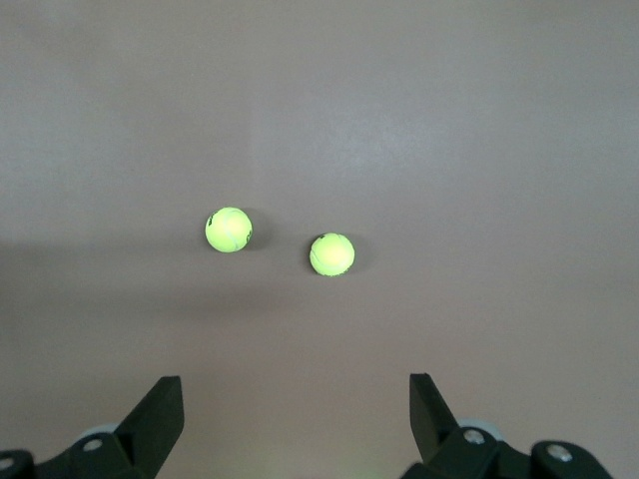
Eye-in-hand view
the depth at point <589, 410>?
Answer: 0.686 meters
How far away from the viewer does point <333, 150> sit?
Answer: 0.598 meters
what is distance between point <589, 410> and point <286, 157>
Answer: 0.695 meters
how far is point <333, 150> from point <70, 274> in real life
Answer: 0.461 meters
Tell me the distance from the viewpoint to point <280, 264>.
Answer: 0.622 meters
